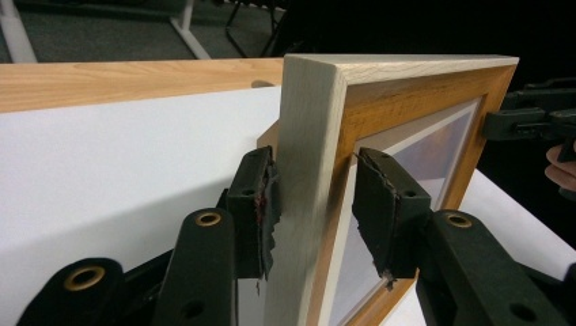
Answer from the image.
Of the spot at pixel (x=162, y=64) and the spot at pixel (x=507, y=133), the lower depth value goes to the spot at pixel (x=507, y=133).
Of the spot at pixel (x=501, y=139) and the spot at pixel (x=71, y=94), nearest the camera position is the spot at pixel (x=501, y=139).
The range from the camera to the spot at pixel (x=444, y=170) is 24.5 centimeters.
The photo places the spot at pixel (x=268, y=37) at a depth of 212.7 centimeters.
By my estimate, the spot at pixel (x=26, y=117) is 24.7 centimeters from the camera.
